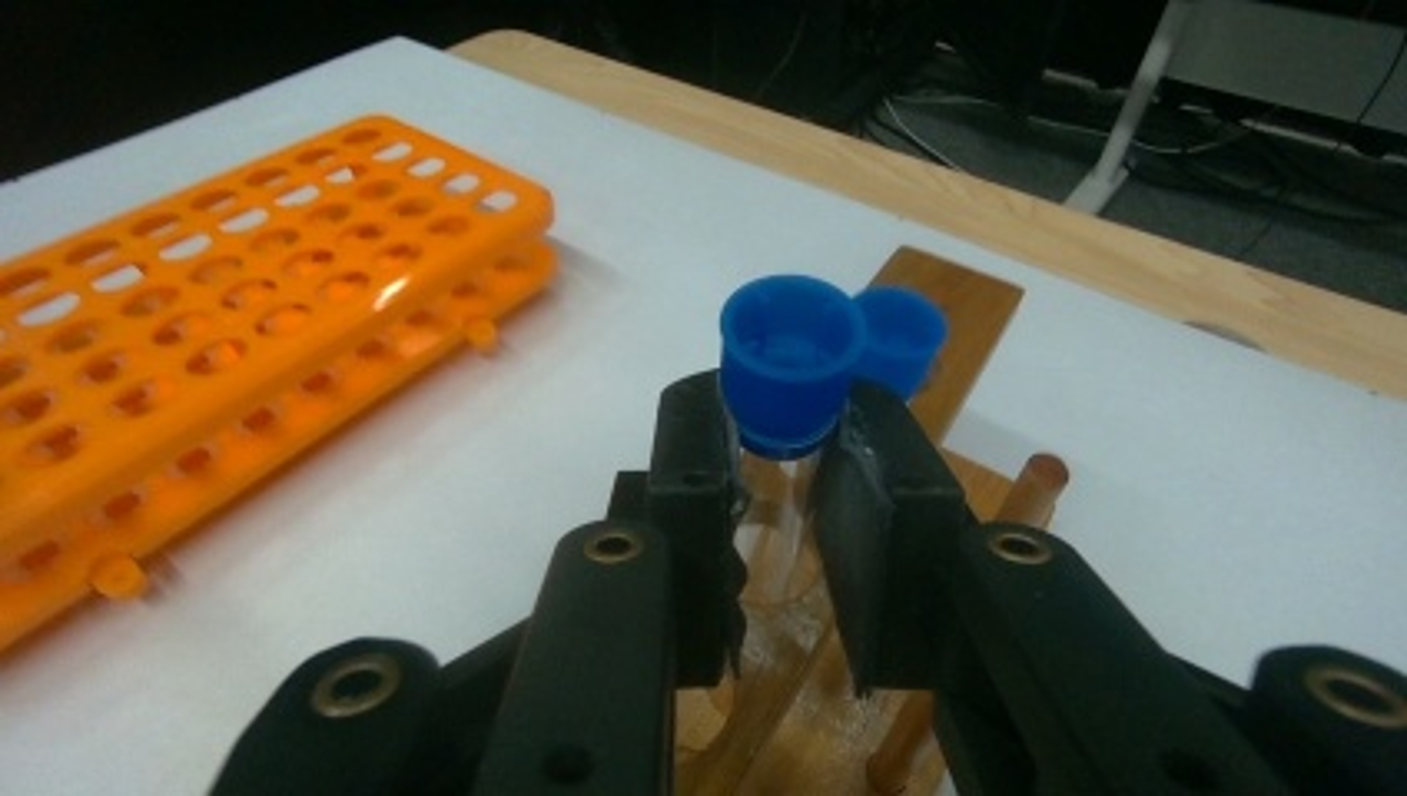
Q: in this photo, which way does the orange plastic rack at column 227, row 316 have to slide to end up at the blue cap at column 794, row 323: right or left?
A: right
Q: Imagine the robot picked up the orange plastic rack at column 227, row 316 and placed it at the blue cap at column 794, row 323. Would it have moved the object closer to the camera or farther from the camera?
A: closer
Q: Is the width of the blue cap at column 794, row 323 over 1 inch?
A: no
